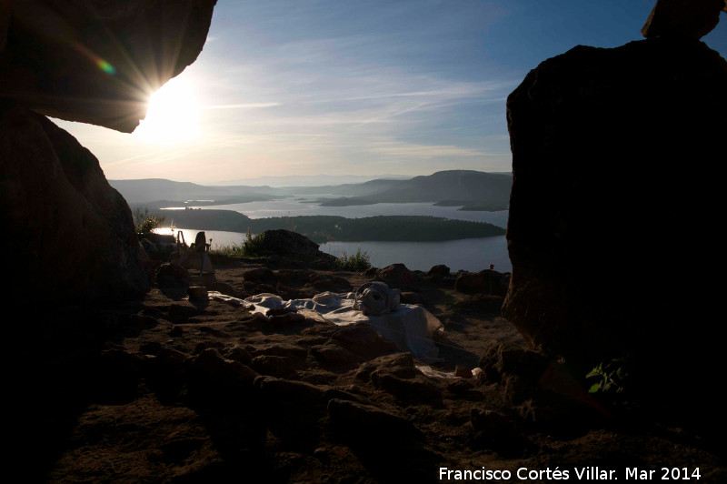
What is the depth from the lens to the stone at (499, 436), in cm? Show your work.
Edges: (469, 418), (528, 445)
Real size across the line of sight ~ 34.9 cm
Apparent size = sqrt((528 - 469)**2 + (445 - 418)**2) = 65 px
Focal length ~ 470 px
Distance from the camera = focal length * real size / apparent size = 470 * 34.9 / 65 = 252.4 cm
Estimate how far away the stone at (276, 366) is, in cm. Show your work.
Edges: (250, 365), (295, 368)
Real size across the line of sight ~ 35.2 cm
Apparent size = sqrt((295 - 250)**2 + (368 - 365)**2) = 45 px
Distance from the camera = focal length * real size / apparent size = 470 * 35.2 / 45 = 367.6 cm
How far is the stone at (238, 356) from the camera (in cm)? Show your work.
Edges: (228, 350), (252, 359)
Real size across the line of sight ~ 20.0 cm
Apparent size = sqrt((252 - 228)**2 + (359 - 350)**2) = 26 px
Distance from the camera = focal length * real size / apparent size = 470 * 20.0 / 26 = 361.5 cm
